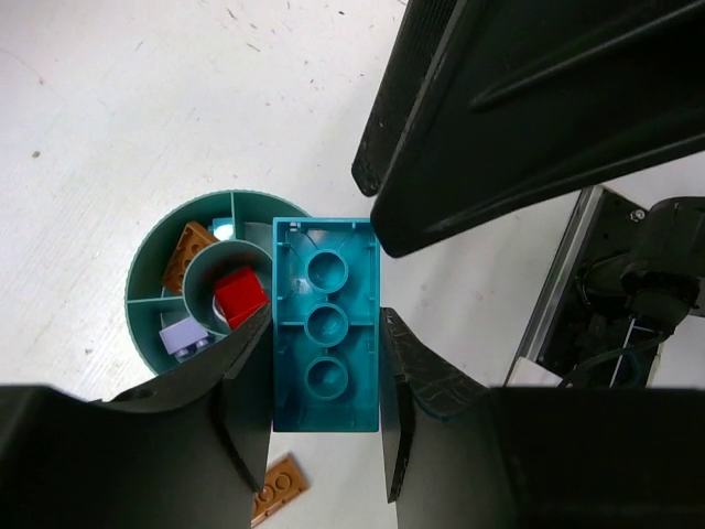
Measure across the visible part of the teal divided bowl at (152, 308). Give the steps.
Physical size: about 13.6 cm
Edges: (131, 335), (278, 198)
Size in the image = sqrt((278 - 131)^2 + (335 - 198)^2) = 201 px
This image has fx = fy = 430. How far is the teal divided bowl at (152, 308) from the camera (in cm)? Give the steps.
Distance = focal length * physical size / size in the image = 430 * 13.6 / 201 = 29.1 cm
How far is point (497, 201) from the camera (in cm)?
9.5
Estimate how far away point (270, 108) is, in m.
0.427
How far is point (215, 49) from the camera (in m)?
0.433
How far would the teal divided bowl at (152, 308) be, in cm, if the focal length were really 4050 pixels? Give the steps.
Distance = focal length * physical size / size in the image = 4050 * 13.6 / 201 = 274.0 cm
